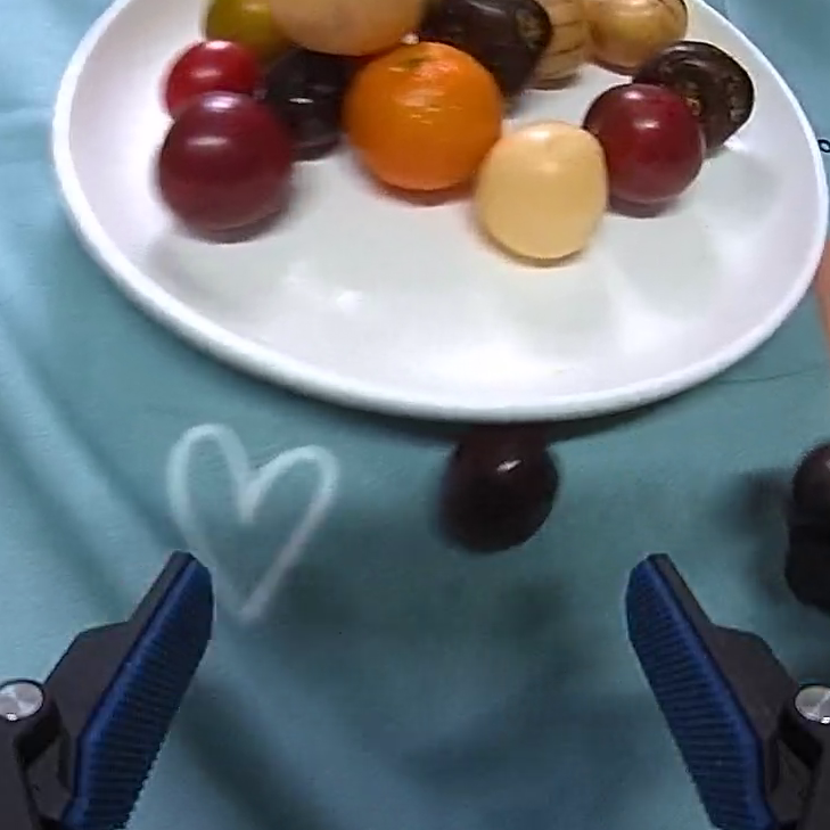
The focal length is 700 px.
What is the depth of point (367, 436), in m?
0.173
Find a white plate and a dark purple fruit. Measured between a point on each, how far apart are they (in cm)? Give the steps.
White plate: at (369, 301), depth ≈ 18.9 cm
Dark purple fruit: at (502, 481), depth ≈ 15.0 cm
Offset in the image plane ≈ 5.3 cm
Depth offset = 18.9 - 15.0 = 3.9 cm
Straight-line distance = sqrt(offset in the image plane^2 + depth offset^2) = sqrt(5.3^2 + 3.9^2) = 6.6 cm
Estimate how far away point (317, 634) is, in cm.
15.3
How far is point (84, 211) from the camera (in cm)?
16.1
